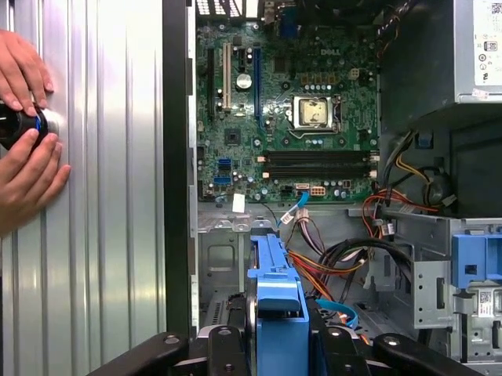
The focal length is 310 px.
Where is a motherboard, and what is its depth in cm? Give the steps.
Location: (288, 92)
Opposite edges: (286, 17), (288, 200)
Size in pixels = √((288 − 286)² + (200 − 17)²) = 183 px
Physical size ≈ 23.8 cm
Distance from the camera = focal length × physical size / size in pixels = 310 × 23.8 / 183 = 40.3 cm
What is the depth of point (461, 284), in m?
0.268
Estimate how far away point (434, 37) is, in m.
0.308
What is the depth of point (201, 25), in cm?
41.4
